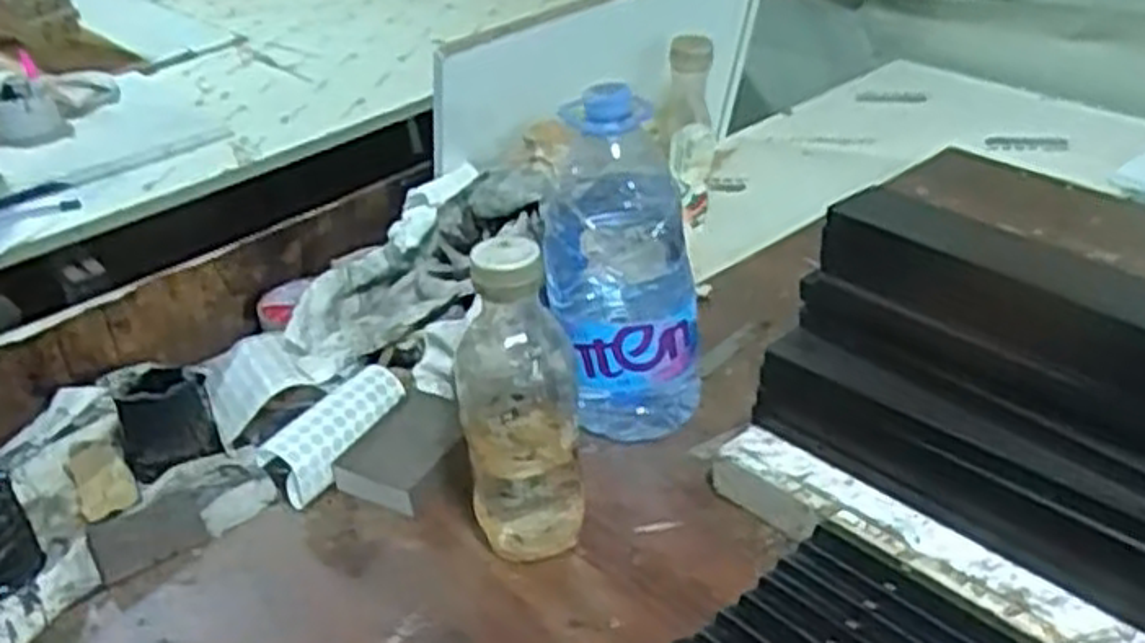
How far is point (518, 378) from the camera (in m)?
0.606
